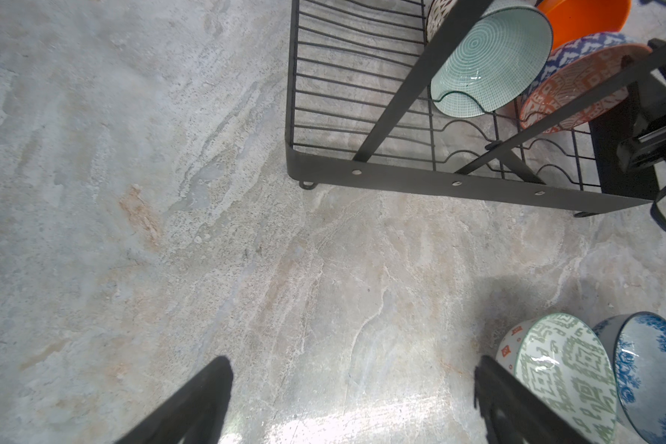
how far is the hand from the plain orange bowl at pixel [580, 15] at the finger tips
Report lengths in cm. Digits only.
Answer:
44
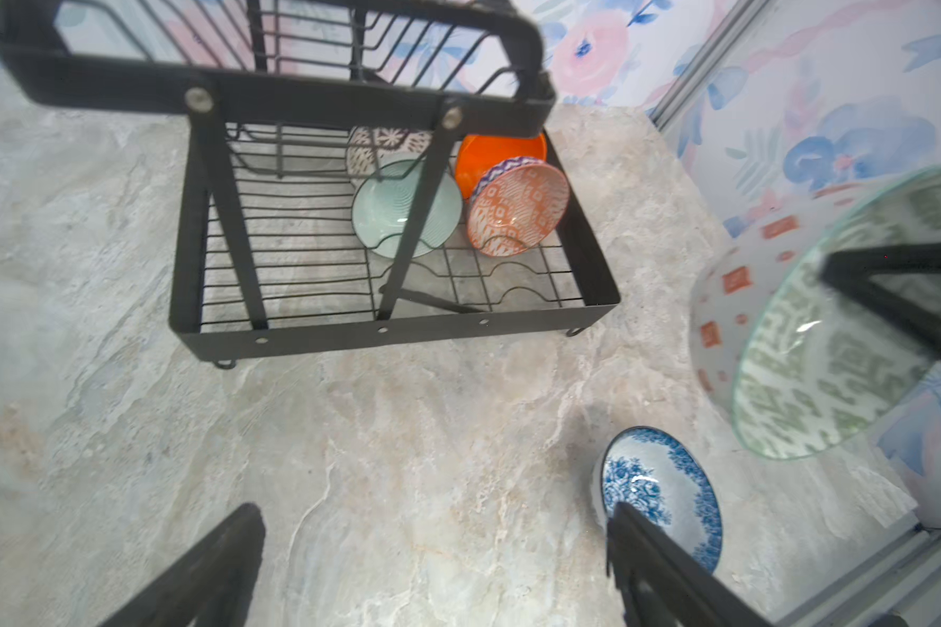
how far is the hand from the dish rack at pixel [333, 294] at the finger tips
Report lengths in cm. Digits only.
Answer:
31
